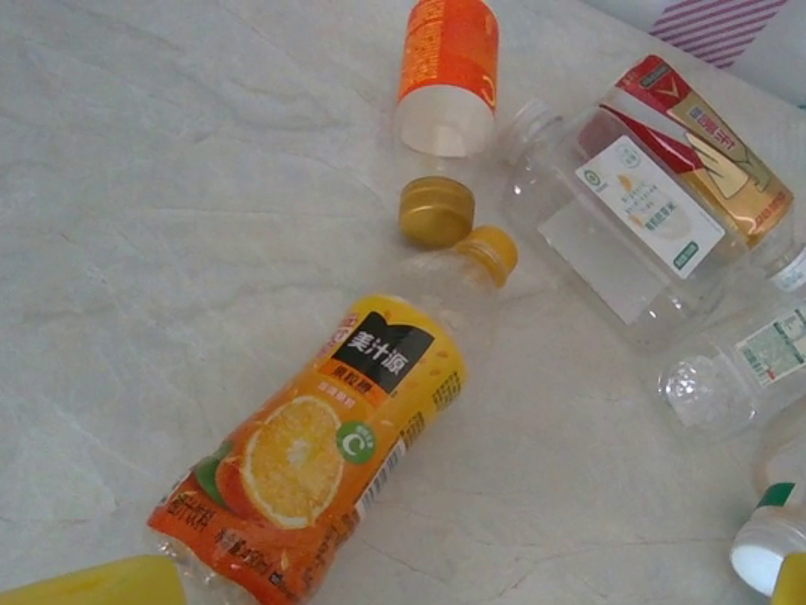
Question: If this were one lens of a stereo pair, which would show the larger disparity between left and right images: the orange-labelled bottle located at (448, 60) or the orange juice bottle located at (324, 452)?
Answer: the orange juice bottle

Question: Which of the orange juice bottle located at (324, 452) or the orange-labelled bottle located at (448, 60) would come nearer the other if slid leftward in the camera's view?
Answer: the orange-labelled bottle

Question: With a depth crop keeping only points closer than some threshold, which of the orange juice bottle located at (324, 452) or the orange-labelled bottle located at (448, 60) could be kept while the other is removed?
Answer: the orange juice bottle

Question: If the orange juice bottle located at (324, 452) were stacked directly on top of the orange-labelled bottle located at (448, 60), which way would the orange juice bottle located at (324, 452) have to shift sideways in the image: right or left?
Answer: right

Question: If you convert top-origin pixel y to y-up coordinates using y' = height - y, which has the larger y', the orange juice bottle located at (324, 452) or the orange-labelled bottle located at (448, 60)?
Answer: the orange-labelled bottle

